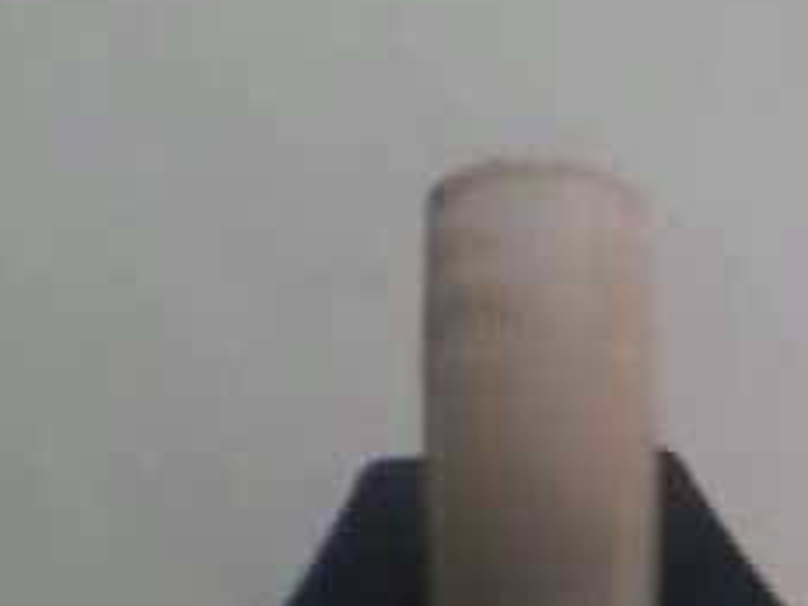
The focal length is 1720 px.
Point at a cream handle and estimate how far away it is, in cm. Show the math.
Pixel: (536, 450)
Endpoints: (424, 586), (659, 586)
Size in the image = 659 − 424 = 235 px
Real size ≈ 1.2 cm
Depth = focal length × real size ÷ size in the image = 1720 × 1.2 ÷ 235 = 8.8 cm
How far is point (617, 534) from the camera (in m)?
0.085
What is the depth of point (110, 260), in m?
0.682
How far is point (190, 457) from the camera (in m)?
0.572
